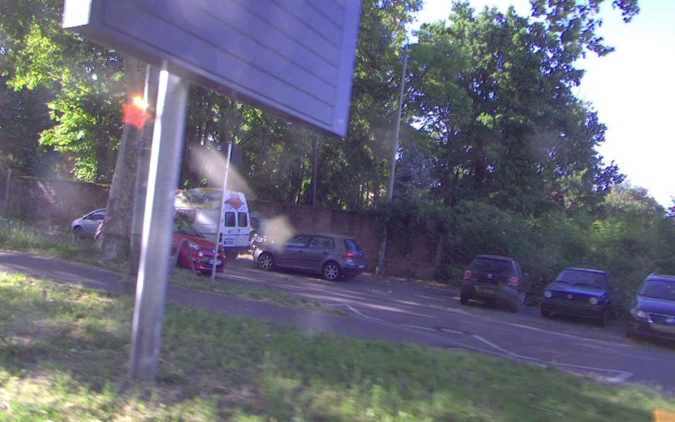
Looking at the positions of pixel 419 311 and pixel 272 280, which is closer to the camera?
pixel 419 311

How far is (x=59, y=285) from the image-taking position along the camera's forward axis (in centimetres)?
796

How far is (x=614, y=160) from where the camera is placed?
6193cm

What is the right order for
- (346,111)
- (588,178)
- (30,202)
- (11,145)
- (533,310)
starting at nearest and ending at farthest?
(346,111) → (533,310) → (30,202) → (11,145) → (588,178)

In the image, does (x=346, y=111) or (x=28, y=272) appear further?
(x=28, y=272)

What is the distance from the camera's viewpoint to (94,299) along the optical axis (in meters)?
7.15

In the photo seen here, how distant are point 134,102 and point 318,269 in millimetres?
8318

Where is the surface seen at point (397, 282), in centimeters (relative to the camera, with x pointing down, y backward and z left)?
(256, -1892, -220)

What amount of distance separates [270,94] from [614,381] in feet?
19.5

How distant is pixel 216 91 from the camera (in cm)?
423

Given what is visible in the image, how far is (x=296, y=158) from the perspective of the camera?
29.1m

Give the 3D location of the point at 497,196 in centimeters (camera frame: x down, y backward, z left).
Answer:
(-106, -3871, -1200)

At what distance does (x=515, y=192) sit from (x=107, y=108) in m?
28.3

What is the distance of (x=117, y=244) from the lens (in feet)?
35.6

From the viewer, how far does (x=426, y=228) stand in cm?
1996

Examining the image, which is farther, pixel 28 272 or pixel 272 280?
pixel 272 280

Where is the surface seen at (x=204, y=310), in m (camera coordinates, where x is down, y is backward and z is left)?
(1.38, -7.37, 1.92)

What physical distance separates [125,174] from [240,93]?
7.69m

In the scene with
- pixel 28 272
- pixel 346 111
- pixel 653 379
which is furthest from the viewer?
pixel 28 272

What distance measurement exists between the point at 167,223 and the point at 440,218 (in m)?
16.5

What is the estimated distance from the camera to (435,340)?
822 cm

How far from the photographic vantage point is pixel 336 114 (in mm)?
5637

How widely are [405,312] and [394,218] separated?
29.0 ft
